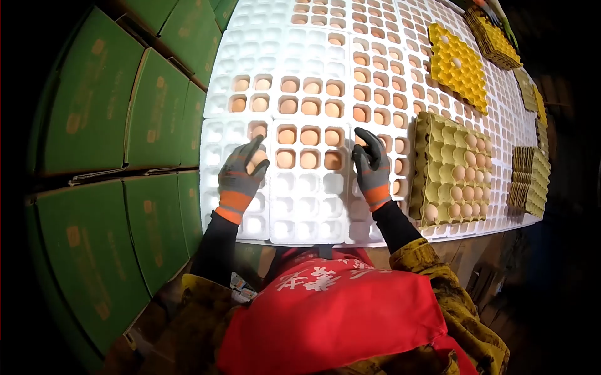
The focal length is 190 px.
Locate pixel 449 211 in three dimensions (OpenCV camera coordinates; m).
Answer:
(0.354, 0.052, 0.439)

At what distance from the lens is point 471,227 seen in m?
0.567

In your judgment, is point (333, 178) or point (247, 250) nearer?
point (333, 178)

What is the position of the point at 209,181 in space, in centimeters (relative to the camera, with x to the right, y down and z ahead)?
(-28.1, -2.8, 43.2)

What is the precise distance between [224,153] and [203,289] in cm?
30.6

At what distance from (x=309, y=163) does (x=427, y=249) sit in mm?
335

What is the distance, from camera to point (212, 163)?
426 millimetres

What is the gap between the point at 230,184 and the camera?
0.323 m

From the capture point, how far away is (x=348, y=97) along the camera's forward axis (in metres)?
0.436

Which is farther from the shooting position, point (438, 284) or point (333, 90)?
point (333, 90)

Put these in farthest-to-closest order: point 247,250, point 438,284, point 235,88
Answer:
point 247,250 > point 235,88 > point 438,284

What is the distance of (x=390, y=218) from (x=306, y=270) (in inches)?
7.55

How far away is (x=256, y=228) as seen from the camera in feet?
1.628

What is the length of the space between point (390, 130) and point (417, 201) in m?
0.200

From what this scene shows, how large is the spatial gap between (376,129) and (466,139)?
0.277 metres

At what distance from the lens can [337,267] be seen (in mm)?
324

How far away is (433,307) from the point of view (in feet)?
0.551

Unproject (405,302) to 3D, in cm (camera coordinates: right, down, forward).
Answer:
(10.2, 13.1, 18.6)

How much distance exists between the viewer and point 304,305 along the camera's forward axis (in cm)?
20.1

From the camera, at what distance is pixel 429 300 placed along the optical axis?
0.180 metres

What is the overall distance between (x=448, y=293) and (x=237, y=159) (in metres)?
0.434

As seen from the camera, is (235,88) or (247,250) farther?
(247,250)

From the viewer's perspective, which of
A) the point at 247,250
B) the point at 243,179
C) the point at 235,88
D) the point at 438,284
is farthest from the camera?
the point at 247,250
